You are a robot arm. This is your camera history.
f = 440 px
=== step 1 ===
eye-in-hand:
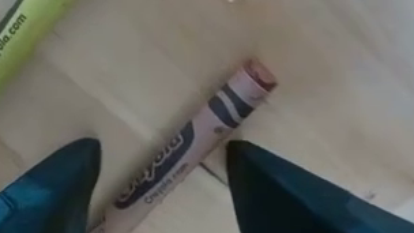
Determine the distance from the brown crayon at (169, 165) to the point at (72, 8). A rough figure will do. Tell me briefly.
Close to 4 cm.
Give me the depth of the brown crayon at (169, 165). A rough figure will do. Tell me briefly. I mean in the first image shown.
11 cm or so.
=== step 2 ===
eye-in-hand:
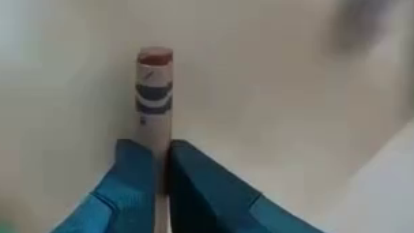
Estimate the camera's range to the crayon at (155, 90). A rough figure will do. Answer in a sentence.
I'd say 10 cm.
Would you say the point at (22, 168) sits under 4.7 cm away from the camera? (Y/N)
N
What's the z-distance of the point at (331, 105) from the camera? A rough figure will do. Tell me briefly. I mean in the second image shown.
14 cm or so.
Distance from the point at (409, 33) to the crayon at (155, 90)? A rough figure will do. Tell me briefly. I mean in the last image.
About 8 cm.
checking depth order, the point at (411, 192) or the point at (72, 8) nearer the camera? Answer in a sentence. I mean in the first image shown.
The point at (72, 8) is in front.
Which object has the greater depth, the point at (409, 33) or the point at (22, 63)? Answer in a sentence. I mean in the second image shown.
The more distant is the point at (409, 33).
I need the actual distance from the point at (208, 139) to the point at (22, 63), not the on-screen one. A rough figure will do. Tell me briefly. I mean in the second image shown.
Approximately 6 cm.
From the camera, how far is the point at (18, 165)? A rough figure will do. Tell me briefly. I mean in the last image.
11 cm from the camera.
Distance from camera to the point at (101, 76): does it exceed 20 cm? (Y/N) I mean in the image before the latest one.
N
